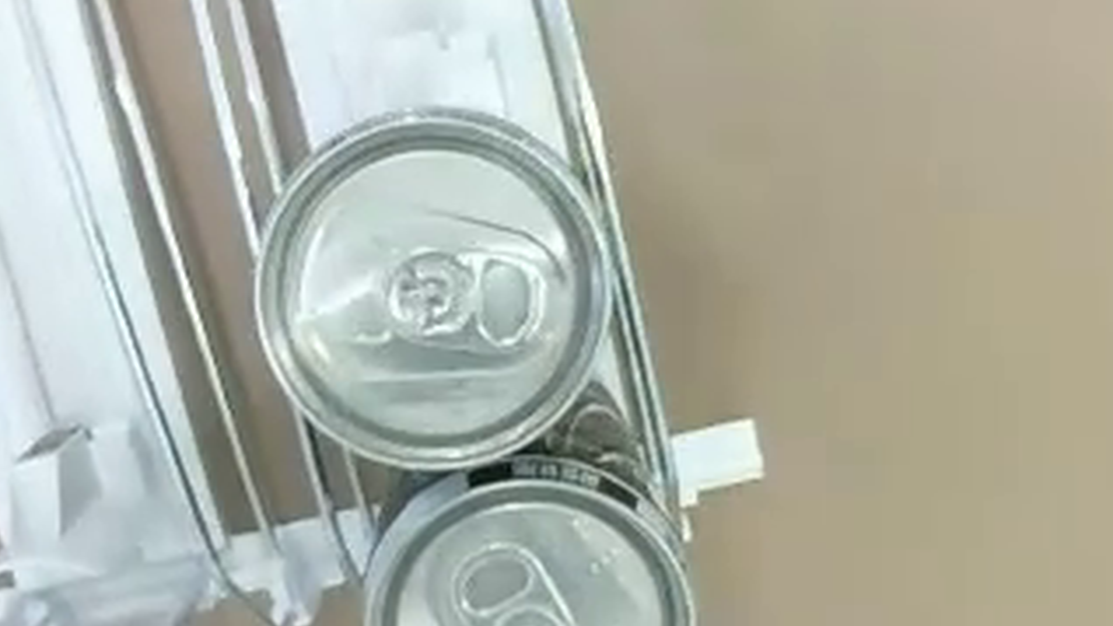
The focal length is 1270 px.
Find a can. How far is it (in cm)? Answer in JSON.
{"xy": [428, 271], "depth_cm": 19.0}
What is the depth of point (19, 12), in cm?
31.5
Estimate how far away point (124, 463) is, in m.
0.337
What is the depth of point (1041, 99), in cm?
31.6
